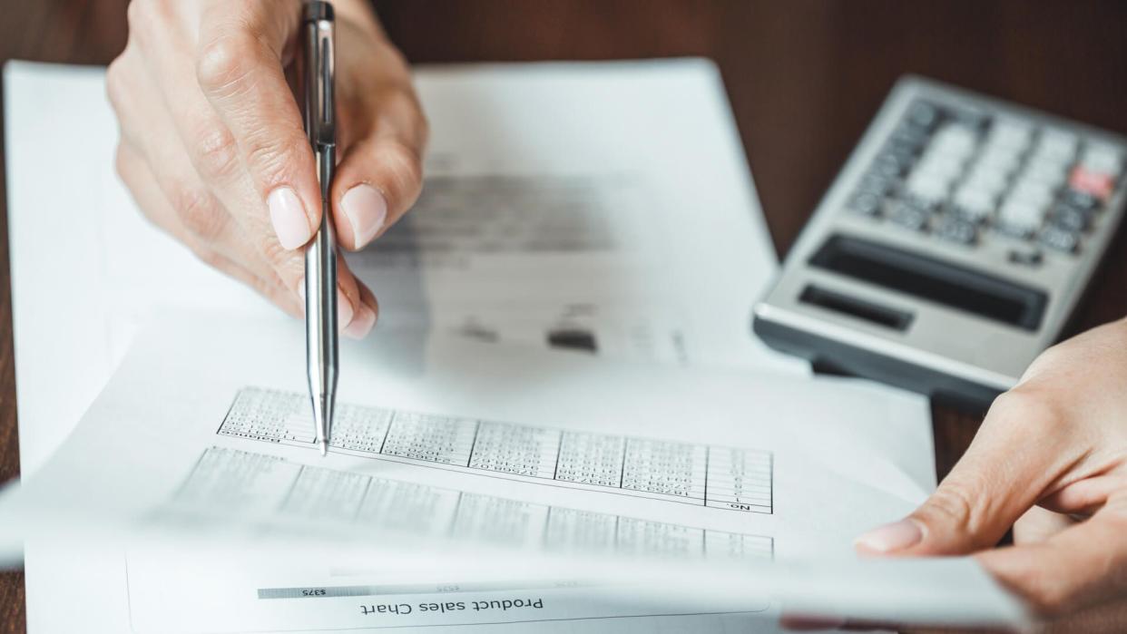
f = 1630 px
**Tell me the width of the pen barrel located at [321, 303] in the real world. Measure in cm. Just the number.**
0.8

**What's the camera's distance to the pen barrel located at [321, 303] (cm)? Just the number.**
46.6

